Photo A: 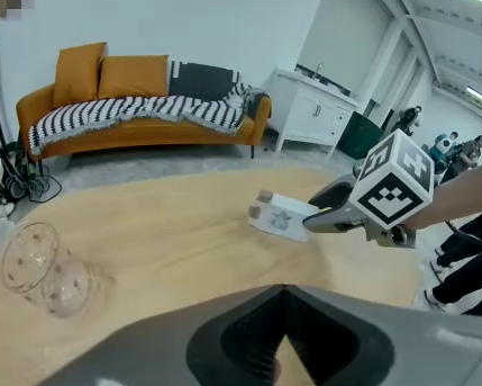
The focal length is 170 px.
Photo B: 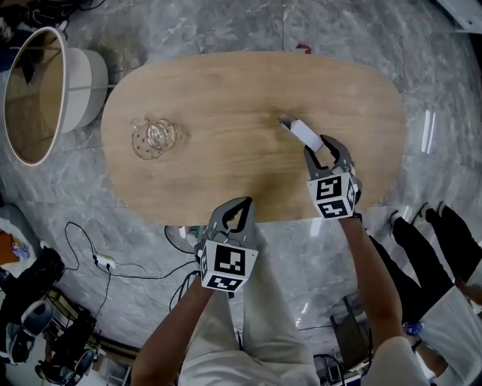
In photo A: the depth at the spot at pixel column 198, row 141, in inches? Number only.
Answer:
47.5
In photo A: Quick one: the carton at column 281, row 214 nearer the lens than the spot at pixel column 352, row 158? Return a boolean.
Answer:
true
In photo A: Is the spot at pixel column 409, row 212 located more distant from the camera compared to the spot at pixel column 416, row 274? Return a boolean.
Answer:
false
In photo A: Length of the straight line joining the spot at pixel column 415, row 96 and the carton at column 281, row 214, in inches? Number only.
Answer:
203.9
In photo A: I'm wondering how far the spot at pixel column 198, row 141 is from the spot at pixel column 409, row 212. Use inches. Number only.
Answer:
49.1
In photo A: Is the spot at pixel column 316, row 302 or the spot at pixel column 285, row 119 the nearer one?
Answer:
spot at pixel column 316, row 302
